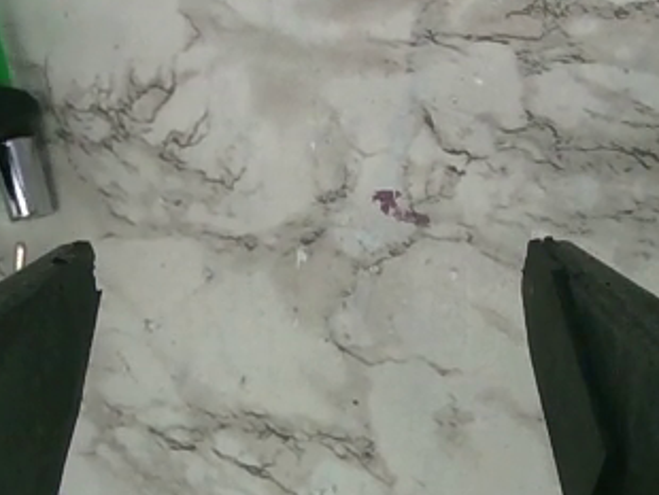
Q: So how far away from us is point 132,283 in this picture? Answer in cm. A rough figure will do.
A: approximately 40 cm
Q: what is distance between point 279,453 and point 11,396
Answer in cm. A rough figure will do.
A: approximately 25 cm
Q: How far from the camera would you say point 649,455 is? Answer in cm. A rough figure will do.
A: approximately 9 cm
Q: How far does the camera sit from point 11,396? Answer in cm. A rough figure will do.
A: approximately 11 cm
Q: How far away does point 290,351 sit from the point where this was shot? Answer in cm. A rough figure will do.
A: approximately 35 cm
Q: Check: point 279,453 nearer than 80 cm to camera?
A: yes
